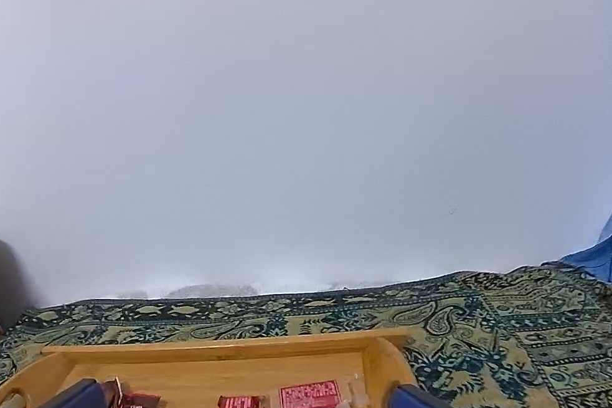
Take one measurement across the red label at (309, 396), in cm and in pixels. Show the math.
True size ≈ 4.8 cm
Edge pixels: (279, 401), (339, 393)
Size in the image = √((339 - 279)² + (401 - 393)²) = 61 px
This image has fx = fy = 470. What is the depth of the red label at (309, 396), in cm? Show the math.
Depth = focal length × true size / size in the image = 470 × 4.8 / 61 = 37.0 cm
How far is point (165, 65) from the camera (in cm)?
55.0
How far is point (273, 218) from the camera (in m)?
0.616
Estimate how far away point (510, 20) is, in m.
0.457
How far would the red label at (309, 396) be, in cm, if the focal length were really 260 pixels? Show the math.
Depth = focal length × true size / size in the image = 260 × 4.8 / 61 = 20.5 cm
